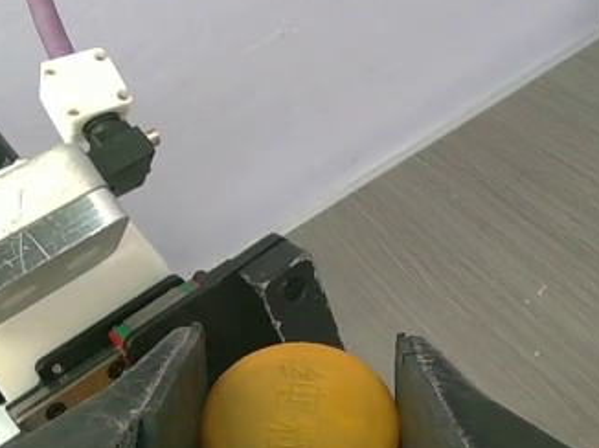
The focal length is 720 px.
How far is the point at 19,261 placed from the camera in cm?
15.8

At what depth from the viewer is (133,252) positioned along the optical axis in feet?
0.693

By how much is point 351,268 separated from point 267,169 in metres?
0.172

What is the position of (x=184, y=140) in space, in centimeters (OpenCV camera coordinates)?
(-11.8, -8.5, 75.1)

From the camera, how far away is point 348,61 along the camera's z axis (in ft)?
2.595

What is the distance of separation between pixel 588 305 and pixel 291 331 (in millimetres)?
449

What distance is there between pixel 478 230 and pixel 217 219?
0.294 metres

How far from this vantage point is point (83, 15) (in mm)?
647

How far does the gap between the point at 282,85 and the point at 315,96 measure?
4.4 cm

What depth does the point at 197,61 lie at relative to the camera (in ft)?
2.347

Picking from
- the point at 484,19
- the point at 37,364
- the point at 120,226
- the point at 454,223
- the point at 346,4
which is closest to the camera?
the point at 120,226

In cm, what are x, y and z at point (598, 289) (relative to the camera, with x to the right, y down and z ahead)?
(25.2, 5.5, 59.8)

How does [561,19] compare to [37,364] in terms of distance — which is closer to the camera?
[37,364]

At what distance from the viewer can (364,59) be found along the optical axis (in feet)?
2.622

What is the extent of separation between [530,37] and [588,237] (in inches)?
13.63

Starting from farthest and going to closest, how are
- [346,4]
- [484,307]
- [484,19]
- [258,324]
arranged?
[484,19], [346,4], [484,307], [258,324]

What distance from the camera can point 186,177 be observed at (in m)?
0.774

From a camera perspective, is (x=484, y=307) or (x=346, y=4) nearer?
(x=484, y=307)

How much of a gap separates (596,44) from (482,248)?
33.8 centimetres

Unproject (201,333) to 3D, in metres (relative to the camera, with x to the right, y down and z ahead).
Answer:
(-0.020, 0.023, 0.149)

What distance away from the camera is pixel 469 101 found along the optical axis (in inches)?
34.47

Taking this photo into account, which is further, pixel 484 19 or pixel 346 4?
pixel 484 19

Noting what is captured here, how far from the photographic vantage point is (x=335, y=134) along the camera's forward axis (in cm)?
83.2
